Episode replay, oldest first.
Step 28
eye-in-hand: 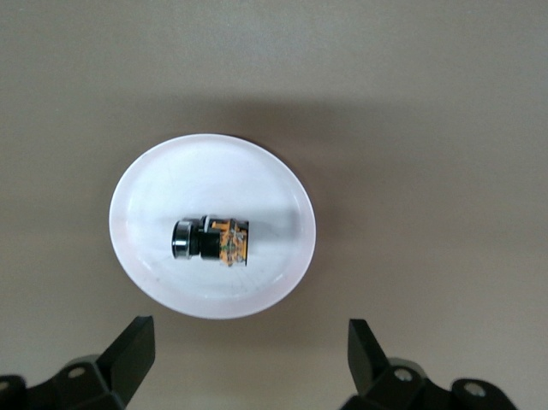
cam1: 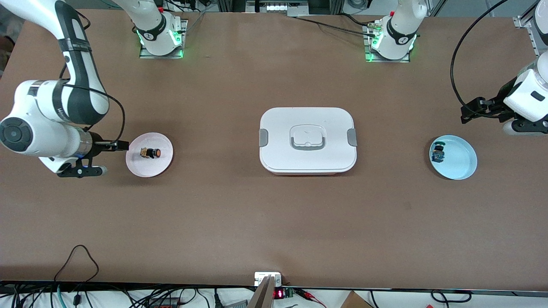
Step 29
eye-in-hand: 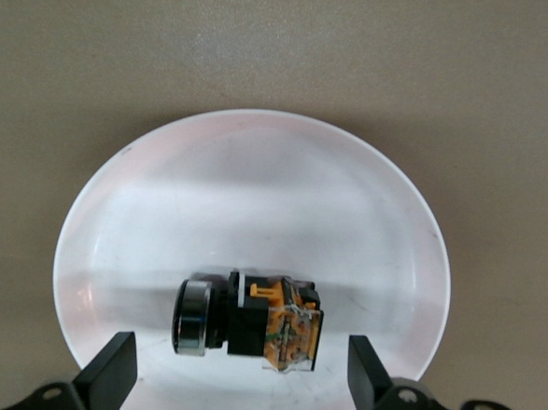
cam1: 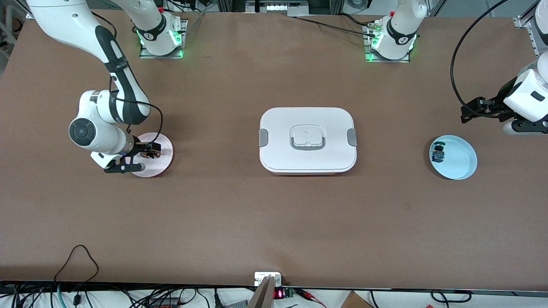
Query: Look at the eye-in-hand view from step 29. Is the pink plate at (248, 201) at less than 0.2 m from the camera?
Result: Yes.
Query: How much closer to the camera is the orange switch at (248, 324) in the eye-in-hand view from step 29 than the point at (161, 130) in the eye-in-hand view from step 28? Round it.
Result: 0.12 m.
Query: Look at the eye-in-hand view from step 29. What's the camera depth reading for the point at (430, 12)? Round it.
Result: 0.15 m.
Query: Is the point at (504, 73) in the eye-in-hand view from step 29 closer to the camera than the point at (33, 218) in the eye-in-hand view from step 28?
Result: Yes.
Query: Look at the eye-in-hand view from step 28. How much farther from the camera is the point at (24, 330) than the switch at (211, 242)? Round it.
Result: 0.07 m.
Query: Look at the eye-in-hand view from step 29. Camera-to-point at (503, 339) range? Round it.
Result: 0.20 m.
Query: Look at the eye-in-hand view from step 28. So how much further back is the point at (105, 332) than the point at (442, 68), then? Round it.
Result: 0.10 m.
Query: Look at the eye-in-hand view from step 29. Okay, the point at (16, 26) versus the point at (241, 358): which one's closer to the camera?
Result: The point at (16, 26).
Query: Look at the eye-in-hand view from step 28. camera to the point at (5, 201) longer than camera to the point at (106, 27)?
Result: Yes.
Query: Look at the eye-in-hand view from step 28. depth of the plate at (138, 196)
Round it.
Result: 0.30 m.
